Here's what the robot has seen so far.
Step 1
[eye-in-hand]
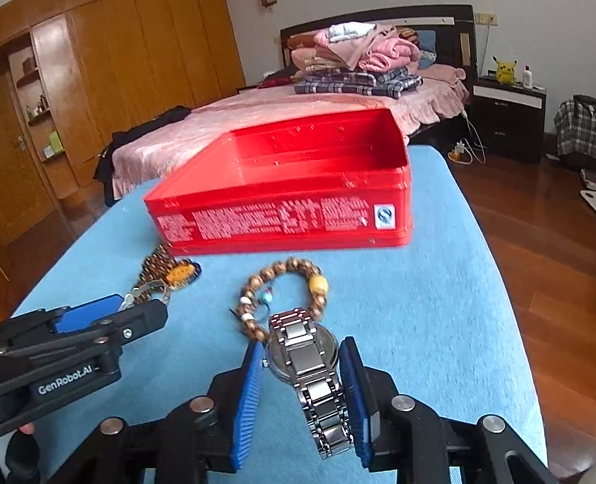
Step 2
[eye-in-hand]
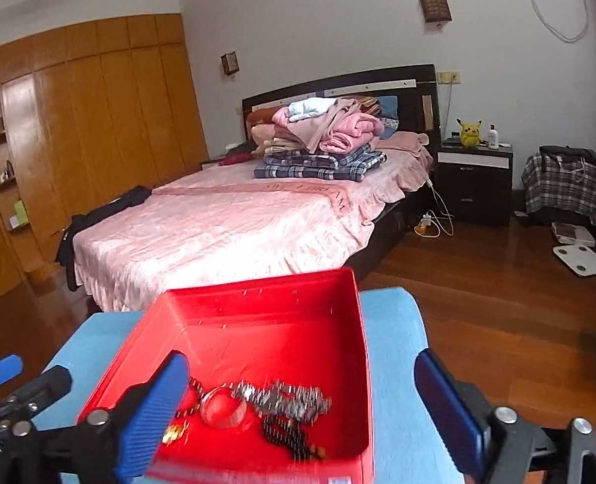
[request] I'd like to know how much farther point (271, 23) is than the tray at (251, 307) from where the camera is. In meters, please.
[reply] 2.00 m
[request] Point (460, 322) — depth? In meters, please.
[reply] 0.99 m
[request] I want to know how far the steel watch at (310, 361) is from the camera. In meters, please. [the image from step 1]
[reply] 0.11 m
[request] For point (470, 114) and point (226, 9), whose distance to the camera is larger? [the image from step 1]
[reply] point (226, 9)
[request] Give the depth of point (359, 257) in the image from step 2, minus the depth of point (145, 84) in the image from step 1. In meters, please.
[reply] -1.39 m
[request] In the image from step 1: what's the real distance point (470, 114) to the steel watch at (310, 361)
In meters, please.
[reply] 2.04 m
